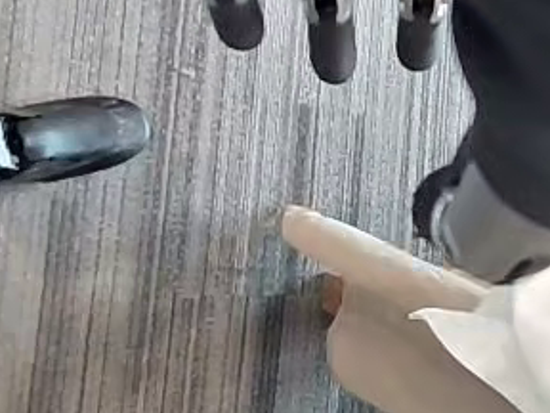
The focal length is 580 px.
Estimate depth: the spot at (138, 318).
around 0.599m
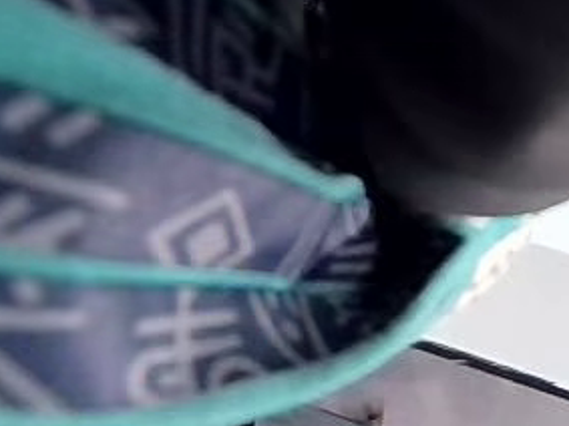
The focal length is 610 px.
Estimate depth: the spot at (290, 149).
around 0.072m
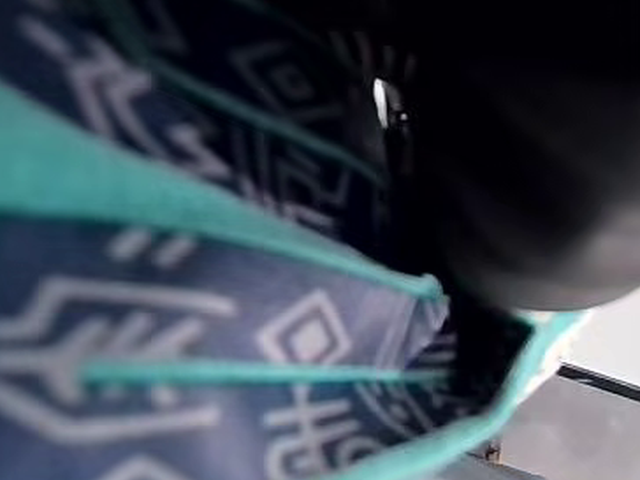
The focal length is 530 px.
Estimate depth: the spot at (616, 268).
around 0.064m
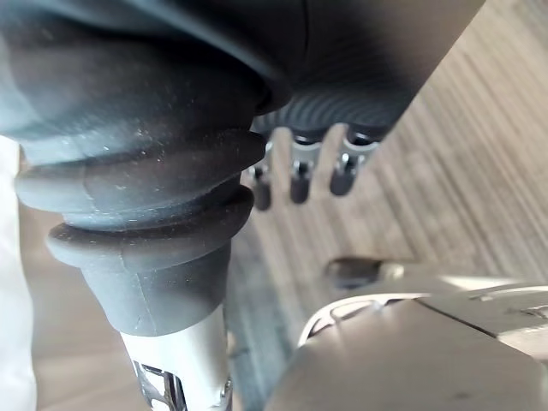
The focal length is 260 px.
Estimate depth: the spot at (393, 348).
around 0.086m
